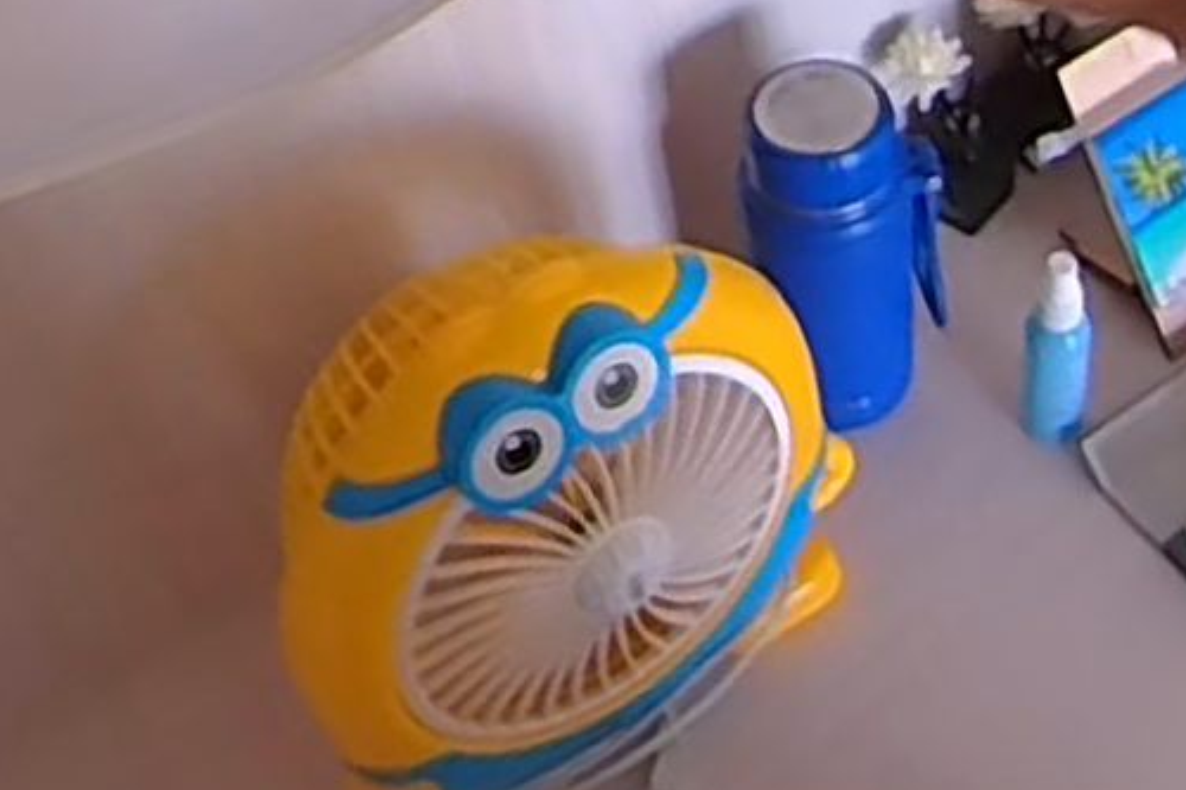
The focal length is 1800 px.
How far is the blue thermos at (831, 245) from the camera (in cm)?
84.5
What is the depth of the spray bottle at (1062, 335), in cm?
86.2
